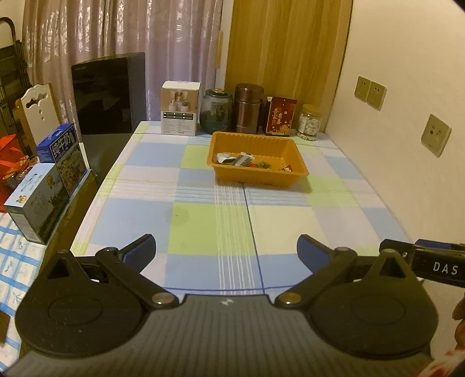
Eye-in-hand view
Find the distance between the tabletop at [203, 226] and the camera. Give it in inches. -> 18.2 in
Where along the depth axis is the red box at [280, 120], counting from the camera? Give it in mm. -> 824 mm
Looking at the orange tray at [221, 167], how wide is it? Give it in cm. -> 27.8 cm
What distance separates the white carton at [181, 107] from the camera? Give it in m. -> 0.723 m
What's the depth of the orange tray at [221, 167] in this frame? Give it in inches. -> 21.3 in
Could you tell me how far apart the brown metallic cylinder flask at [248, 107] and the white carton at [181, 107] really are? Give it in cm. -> 24.7 cm
